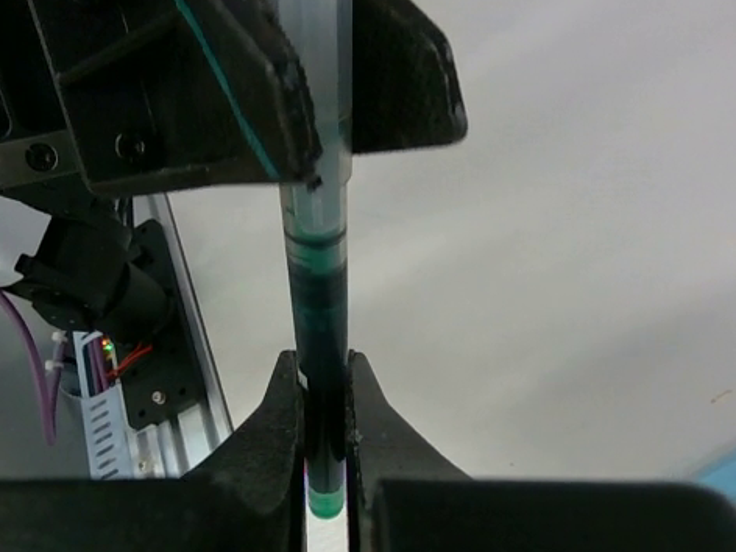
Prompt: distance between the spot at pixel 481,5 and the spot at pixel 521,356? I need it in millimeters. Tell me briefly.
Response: Around 344 mm.

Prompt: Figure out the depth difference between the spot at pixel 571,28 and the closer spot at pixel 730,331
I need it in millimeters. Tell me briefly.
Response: Estimated 144 mm.

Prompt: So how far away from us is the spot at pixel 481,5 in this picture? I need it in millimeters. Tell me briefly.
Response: Depth: 573 mm.

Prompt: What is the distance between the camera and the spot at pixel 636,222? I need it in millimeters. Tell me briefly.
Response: Roughly 433 mm from the viewpoint.

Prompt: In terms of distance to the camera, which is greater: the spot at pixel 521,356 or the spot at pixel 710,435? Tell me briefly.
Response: That's the spot at pixel 521,356.

